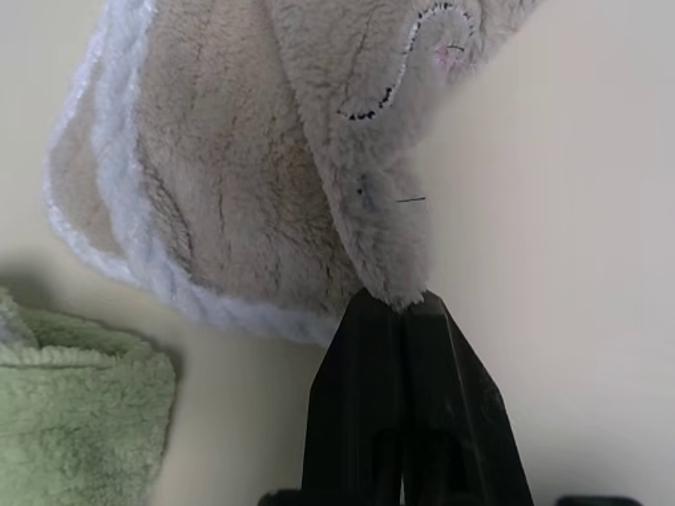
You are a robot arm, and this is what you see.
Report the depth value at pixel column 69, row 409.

12.3 cm

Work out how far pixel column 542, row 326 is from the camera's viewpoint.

13.5 cm

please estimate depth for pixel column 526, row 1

12.2 cm

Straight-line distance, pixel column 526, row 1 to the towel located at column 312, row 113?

5.7 cm

